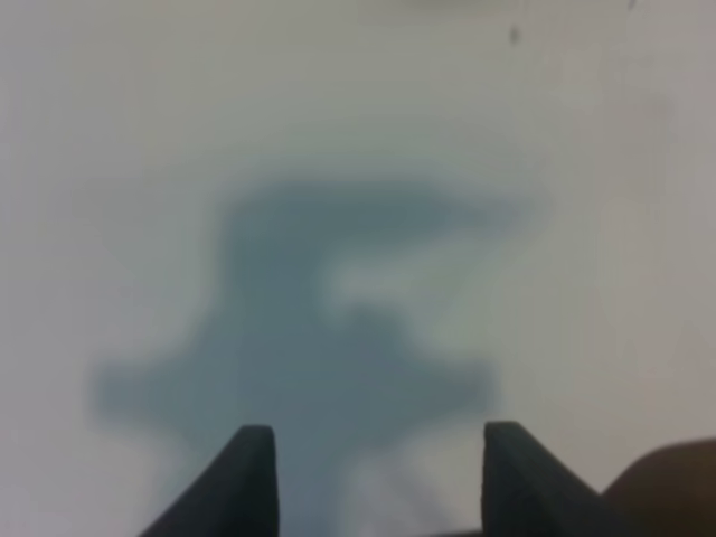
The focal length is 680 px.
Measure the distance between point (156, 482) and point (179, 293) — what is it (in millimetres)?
76

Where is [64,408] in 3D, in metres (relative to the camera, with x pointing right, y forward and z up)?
(-0.122, 0.278, -0.055)

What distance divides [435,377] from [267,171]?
115 millimetres

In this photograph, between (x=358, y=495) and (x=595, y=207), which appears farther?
(x=595, y=207)

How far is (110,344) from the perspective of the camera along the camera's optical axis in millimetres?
284

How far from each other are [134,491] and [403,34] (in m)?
0.23

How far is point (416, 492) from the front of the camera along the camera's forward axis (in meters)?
0.26

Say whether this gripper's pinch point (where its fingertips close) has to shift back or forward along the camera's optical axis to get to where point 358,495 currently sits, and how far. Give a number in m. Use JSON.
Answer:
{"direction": "forward", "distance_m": 0.141}

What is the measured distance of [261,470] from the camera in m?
0.10

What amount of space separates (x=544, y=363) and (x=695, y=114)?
0.418 feet

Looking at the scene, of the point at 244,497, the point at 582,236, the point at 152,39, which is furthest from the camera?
the point at 152,39

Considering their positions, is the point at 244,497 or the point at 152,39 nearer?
the point at 244,497

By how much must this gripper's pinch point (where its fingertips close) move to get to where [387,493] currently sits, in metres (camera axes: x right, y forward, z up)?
(0.006, 0.141, -0.056)

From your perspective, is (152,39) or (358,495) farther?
(152,39)

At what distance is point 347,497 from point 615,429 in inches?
4.25

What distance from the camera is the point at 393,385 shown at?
275mm

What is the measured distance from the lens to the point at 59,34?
1.037 feet

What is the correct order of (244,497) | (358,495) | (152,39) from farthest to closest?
(152,39), (358,495), (244,497)

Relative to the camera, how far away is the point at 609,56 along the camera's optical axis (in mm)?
303

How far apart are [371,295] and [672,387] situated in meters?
0.12

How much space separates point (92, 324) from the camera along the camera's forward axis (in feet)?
0.94

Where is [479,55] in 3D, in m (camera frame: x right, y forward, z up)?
(0.052, 0.306, 0.097)

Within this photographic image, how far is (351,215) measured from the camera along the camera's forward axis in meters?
0.29

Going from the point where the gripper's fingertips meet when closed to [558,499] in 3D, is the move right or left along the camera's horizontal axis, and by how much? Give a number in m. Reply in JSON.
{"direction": "right", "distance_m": 0.023}

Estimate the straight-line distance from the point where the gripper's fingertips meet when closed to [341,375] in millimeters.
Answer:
154

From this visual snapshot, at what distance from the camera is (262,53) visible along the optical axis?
31.0cm

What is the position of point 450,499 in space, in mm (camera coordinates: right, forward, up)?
(33, 263, -87)
